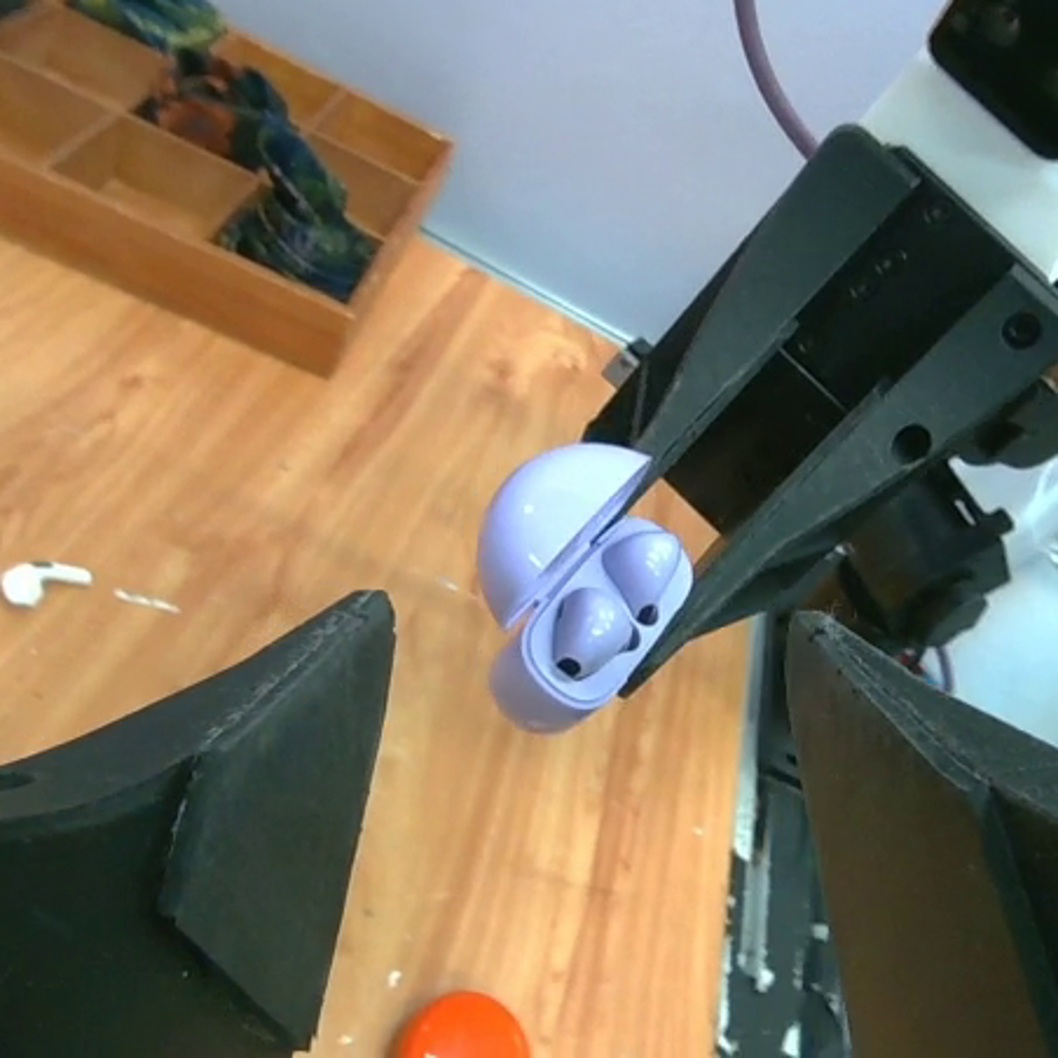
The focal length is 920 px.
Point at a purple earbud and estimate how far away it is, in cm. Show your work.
Position in the image: (642, 565)
Edges: (621, 591), (680, 553)
Size in the image = √((680 - 621)² + (591 - 553)²) = 70 px
Actual size ≈ 1.4 cm
Distance = focal length · actual size / size in the image = 920 · 1.4 / 70 = 18.4 cm
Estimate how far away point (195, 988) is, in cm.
8.0
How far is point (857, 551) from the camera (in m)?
0.479
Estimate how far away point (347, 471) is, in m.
0.493
